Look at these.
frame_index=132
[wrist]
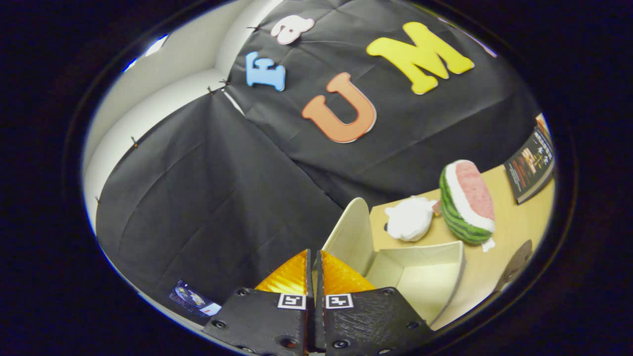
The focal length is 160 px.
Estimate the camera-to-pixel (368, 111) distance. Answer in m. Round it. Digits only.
0.59
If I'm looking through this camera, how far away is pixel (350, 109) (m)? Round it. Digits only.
0.63
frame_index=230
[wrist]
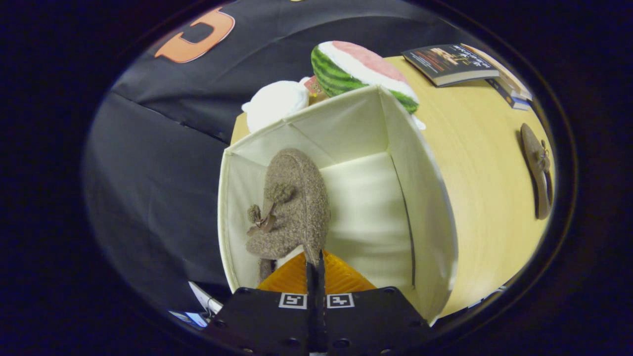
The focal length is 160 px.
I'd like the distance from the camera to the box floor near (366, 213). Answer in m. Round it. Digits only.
0.25
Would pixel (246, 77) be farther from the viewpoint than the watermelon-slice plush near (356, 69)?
yes
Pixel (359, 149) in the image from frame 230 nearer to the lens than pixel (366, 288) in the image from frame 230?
no
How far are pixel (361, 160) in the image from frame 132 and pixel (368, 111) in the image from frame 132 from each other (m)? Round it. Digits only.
0.27
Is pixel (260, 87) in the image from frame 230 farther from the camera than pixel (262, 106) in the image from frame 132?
no
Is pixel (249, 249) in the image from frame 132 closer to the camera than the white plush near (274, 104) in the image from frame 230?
no
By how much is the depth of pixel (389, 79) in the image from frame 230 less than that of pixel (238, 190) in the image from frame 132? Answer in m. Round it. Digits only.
0.63
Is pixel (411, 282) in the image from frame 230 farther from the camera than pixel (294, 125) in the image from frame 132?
no
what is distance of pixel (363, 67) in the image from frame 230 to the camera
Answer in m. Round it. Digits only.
0.17
